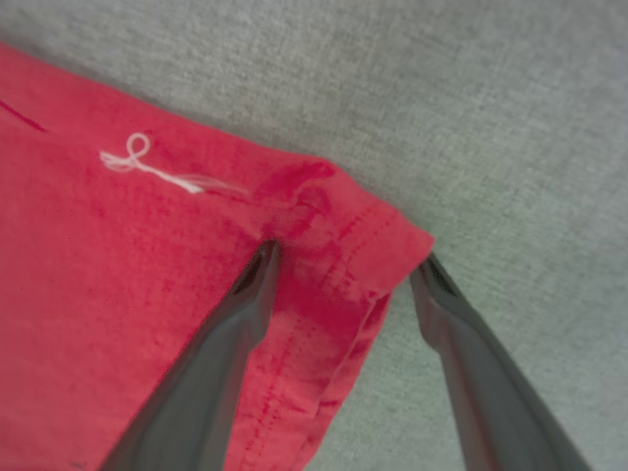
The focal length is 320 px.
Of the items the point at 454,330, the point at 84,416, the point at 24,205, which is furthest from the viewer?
the point at 84,416

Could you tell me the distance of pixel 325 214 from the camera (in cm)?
8.9

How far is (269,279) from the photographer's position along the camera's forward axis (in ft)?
0.290

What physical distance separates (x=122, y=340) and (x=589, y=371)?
0.544 ft

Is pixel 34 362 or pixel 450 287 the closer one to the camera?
pixel 450 287

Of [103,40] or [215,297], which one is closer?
[103,40]

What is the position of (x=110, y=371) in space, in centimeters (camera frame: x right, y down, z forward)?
(-7.0, 4.7, 11.3)

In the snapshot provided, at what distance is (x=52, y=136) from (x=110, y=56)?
26 mm

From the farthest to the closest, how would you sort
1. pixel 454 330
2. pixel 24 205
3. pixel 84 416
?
pixel 84 416 → pixel 24 205 → pixel 454 330

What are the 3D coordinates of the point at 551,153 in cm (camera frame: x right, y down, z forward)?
(6.5, -2.3, 8.2)

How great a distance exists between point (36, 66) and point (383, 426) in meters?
0.155

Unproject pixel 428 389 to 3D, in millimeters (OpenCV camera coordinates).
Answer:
(41, 56, 114)

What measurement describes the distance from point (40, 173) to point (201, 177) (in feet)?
0.145

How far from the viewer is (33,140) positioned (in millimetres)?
86

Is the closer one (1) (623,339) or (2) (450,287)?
(2) (450,287)

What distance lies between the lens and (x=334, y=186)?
0.085 meters

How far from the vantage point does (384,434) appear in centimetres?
12.4

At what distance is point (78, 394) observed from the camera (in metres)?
0.116

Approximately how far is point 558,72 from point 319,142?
0.210 feet

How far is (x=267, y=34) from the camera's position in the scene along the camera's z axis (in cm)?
7.6

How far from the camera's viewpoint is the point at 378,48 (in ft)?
0.248

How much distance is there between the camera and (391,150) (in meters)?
0.084

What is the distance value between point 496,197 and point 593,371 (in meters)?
0.083
